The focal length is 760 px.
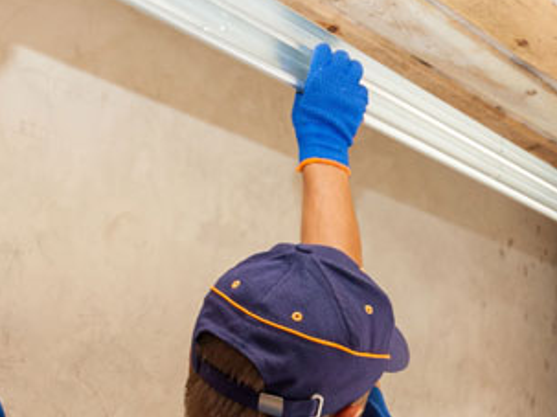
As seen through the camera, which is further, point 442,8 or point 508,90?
point 508,90

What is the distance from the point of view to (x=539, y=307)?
2.96m

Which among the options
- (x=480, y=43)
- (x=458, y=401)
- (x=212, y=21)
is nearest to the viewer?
(x=212, y=21)

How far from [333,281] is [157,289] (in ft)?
3.49

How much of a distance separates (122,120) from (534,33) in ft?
3.50

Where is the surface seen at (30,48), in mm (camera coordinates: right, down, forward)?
(-520, -342, 1718)

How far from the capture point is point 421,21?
6.37ft

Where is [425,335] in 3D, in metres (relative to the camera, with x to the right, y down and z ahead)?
(0.49, 0.42, 2.45)

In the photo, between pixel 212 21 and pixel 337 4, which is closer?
pixel 212 21

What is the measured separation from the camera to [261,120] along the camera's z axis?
84.8 inches

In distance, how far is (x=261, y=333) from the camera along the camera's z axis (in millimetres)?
773

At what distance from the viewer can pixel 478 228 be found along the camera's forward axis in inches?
109

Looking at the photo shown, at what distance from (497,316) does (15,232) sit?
1780 millimetres

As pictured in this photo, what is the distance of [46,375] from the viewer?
164 centimetres

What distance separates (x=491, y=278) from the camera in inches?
109

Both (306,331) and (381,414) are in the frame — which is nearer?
(306,331)

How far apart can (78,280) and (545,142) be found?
1725mm

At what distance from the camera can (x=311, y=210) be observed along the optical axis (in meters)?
1.16

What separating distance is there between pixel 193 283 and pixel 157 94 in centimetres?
47

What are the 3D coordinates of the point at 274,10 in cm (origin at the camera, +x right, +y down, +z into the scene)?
(0, -29, 111)

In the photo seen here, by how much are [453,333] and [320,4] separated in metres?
1.24

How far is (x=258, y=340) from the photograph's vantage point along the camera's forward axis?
773 mm

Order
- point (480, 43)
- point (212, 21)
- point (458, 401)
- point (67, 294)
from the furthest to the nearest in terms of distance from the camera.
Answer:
point (458, 401), point (480, 43), point (67, 294), point (212, 21)
